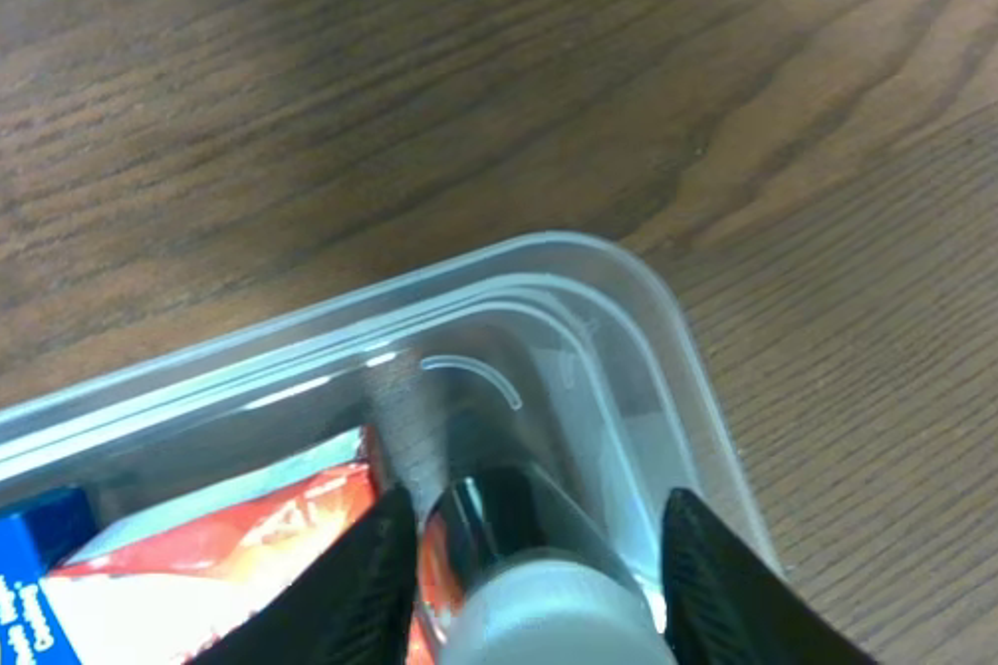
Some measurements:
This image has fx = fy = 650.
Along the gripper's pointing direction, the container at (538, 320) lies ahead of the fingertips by 0.099 metres.
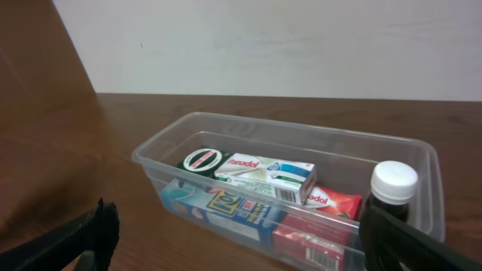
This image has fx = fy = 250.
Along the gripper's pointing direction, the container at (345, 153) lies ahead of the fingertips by 0.181 metres.
